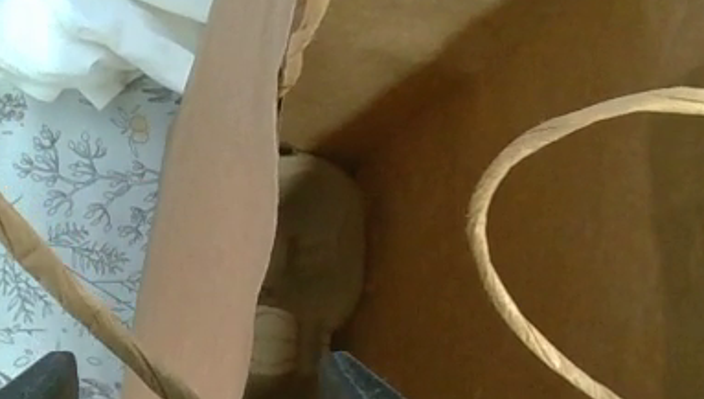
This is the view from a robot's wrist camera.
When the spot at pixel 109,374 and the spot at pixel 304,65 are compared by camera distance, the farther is the spot at pixel 109,374.
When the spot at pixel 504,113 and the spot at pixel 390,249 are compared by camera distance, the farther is the spot at pixel 390,249.
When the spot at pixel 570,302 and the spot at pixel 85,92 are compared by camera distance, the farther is the spot at pixel 85,92.
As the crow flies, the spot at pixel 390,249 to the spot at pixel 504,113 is 4.5 inches.
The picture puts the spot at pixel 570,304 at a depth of 10.4 inches.
